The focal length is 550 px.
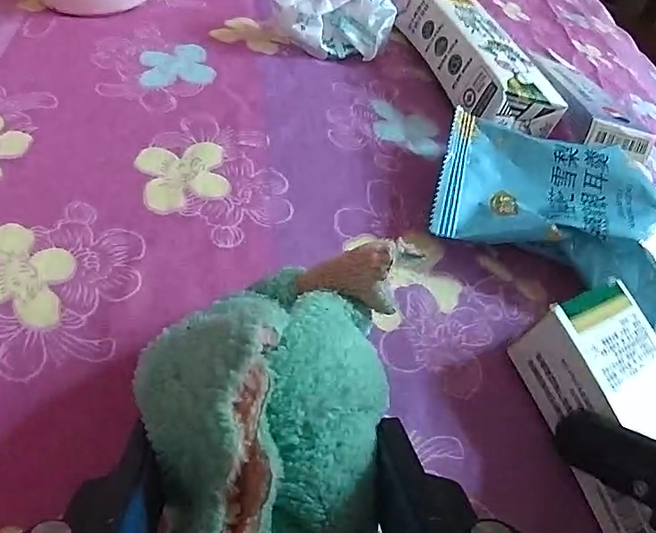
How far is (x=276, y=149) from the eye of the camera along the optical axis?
8.74 inches

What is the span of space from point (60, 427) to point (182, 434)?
0.061 m

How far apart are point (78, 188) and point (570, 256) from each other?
19.1 cm

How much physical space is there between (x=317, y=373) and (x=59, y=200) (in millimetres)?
124

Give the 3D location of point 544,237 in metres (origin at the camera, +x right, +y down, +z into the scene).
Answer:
(0.086, -0.012, 0.204)

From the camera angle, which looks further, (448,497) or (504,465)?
(504,465)

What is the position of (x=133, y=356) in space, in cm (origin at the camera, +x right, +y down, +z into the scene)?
(-5.7, 2.6, 15.1)

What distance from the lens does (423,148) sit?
0.823ft

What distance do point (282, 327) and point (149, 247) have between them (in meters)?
0.088

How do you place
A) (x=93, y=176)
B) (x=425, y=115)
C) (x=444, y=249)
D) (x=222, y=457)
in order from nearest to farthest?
(x=222, y=457)
(x=93, y=176)
(x=444, y=249)
(x=425, y=115)

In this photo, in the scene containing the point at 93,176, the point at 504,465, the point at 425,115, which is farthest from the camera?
the point at 425,115

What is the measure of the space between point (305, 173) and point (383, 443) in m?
0.134

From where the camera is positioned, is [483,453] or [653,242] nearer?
[483,453]

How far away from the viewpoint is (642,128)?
261mm

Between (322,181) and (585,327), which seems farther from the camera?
(322,181)

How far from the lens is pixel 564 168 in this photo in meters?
0.222

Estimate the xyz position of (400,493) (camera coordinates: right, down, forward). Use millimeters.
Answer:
(14, 40, 92)

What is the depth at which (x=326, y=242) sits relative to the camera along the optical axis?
19.8 centimetres

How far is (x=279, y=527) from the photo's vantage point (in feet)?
0.310

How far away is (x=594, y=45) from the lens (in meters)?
0.449

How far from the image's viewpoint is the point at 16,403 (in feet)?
0.430

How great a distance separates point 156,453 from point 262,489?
0.023 metres

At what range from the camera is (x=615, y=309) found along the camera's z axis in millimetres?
180
